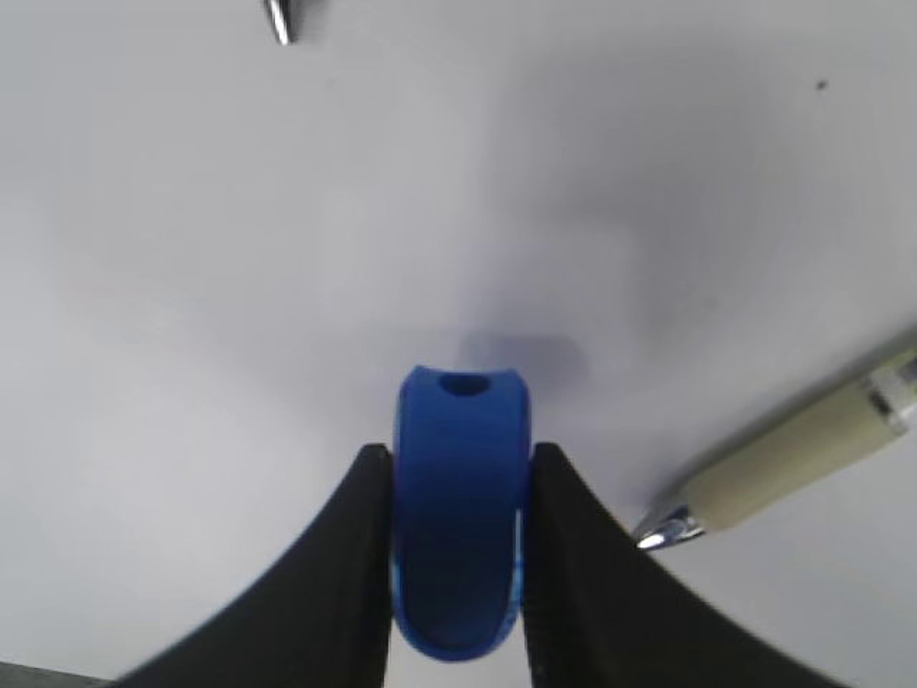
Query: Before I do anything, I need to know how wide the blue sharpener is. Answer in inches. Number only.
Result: 0.7
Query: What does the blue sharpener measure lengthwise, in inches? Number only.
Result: 1.6
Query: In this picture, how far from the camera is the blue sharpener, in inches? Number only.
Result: 3.9
